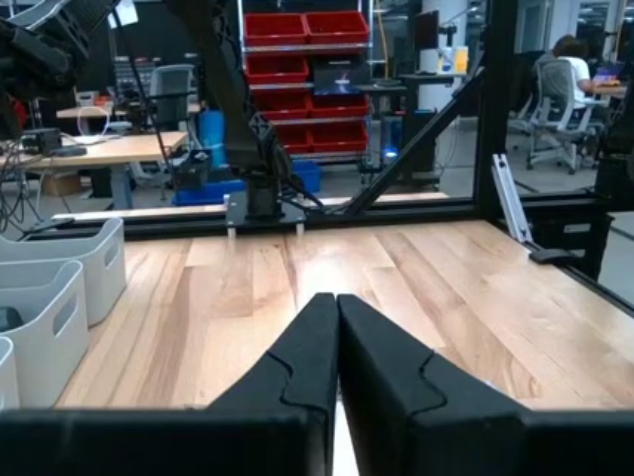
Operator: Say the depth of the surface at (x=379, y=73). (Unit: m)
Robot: Roughly 4.065m
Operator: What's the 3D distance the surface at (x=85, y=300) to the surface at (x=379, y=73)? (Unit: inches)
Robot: Roughly 156.6in
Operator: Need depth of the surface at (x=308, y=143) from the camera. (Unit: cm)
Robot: Roughly 383.4cm
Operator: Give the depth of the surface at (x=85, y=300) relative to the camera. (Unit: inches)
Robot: Roughly 17.2in
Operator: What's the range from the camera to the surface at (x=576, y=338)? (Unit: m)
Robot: Roughly 0.461m
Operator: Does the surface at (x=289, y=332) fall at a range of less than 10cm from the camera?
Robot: Yes
